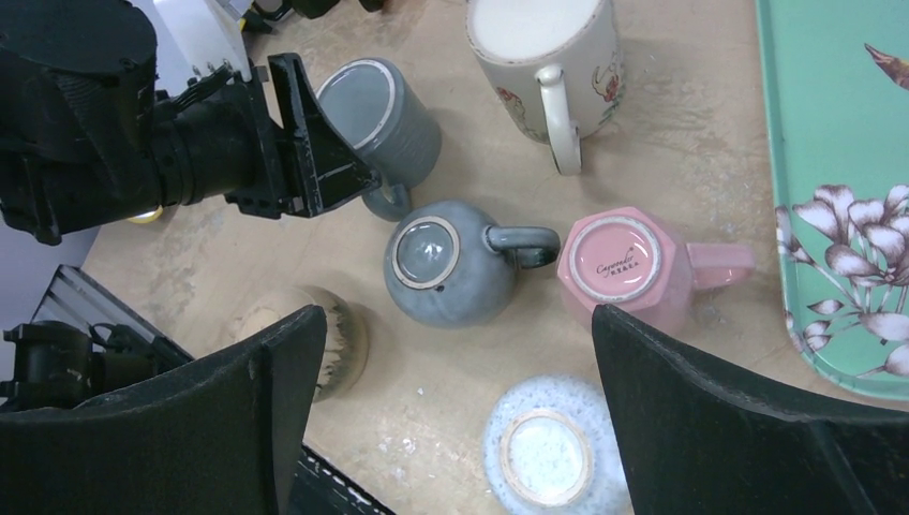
Would it be wrong to deny that the pink mug at (629, 265) is to the left of the grey mug at (376, 115), from the camera's perspective?
No
To put a marker next to the pink mug at (629, 265) on the side nearest the grey mug at (376, 115), should it go on the right or left of the pink mug at (629, 265) in the photo?
Left
Which half of the frame is the better place to drop a tool that must not touch the part of the green flowered tray at (834, 42), left or right?
Left
Nudging the green flowered tray at (834, 42) so it sits further from the image's vertical centre line means moving it which way, left or right?
Right
In a re-render with exponential distance fog, which would show weaker contrast, the grey mug at (376, 115) or the pink mug at (629, 265)?
The grey mug
